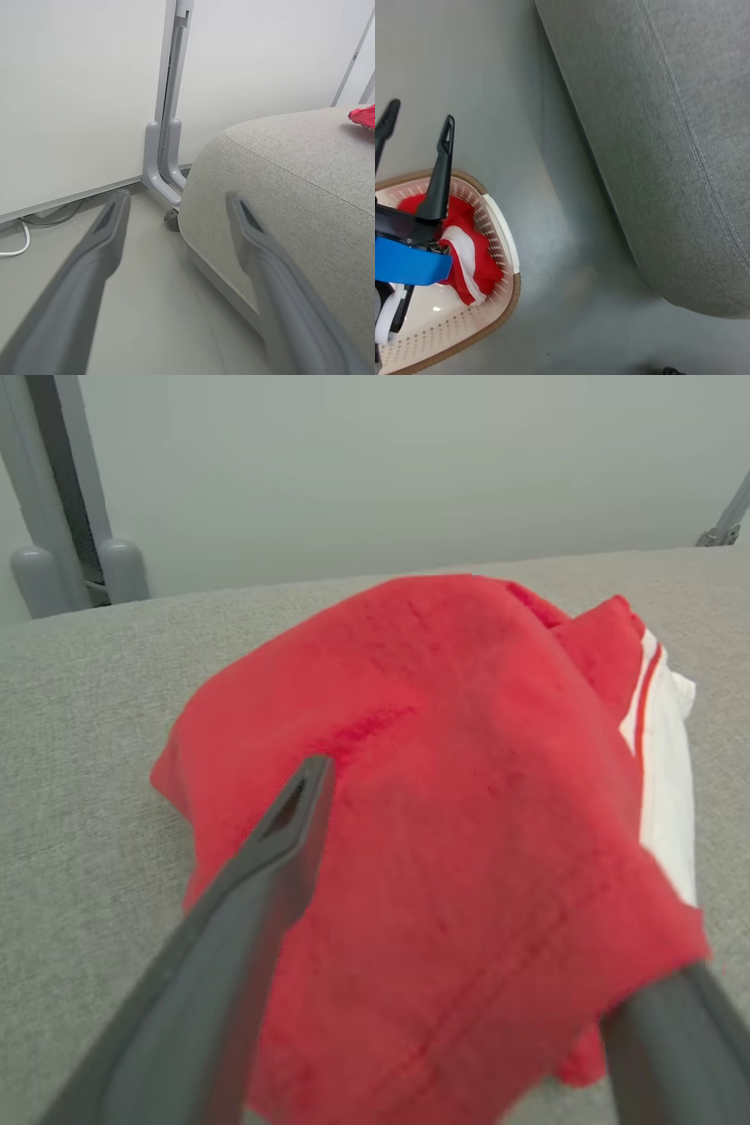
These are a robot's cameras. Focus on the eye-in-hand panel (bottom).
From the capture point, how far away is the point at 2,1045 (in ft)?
0.493

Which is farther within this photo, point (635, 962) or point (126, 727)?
point (126, 727)

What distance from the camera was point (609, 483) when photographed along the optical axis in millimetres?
735

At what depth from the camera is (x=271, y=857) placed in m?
0.081

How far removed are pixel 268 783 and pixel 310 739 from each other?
0.015 meters

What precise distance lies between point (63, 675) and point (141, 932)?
14.4 centimetres

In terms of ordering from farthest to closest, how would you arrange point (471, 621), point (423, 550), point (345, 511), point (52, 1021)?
point (423, 550) > point (345, 511) > point (52, 1021) > point (471, 621)

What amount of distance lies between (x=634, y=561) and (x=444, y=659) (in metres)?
0.379

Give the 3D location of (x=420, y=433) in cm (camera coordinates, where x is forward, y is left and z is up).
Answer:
(57.2, -5.1, 36.4)

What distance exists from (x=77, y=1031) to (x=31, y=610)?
534 millimetres

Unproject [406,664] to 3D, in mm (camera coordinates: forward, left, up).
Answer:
(128, -8, 22)

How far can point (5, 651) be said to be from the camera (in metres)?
0.273

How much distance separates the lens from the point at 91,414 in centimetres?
45.2

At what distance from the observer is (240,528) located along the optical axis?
58.1 cm

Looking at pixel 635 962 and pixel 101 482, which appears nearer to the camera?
pixel 635 962

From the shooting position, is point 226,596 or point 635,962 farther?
point 226,596

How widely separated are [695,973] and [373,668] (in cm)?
9.8

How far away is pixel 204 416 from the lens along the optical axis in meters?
0.485

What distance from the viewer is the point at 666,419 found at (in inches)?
26.69

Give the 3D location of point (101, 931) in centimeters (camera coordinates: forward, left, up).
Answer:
(17.0, 8.6, -5.8)

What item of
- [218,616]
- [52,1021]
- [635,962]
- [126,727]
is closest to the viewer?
[635,962]

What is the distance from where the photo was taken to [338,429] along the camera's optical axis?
1.762ft

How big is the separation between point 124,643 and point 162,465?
0.329m
